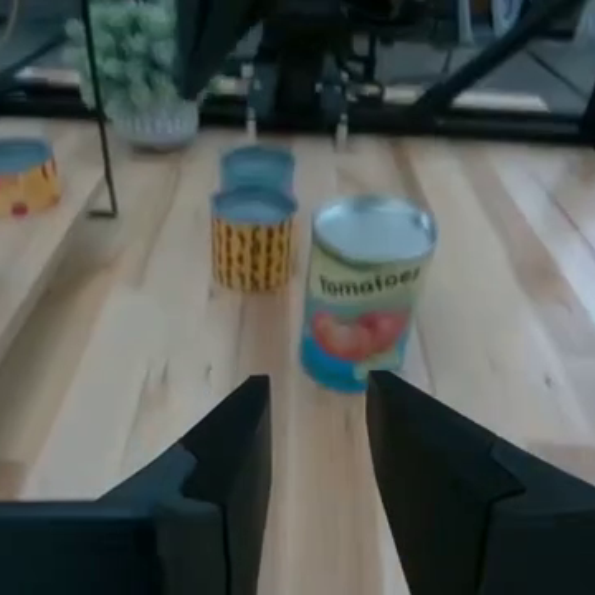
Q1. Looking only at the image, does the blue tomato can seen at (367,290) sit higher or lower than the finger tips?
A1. Higher.

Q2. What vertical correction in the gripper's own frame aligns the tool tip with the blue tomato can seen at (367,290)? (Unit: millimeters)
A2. Down: 32mm.

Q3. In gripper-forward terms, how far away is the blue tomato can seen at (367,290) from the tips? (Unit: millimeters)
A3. 165mm.

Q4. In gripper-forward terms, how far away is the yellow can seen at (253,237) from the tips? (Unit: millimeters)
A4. 264mm.

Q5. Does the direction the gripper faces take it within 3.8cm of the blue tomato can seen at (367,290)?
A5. No.

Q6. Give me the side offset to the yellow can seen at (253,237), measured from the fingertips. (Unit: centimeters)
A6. Left: 2.1cm.

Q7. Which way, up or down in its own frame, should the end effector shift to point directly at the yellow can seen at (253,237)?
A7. Down.

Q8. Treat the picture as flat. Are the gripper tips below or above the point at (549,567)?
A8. Above.

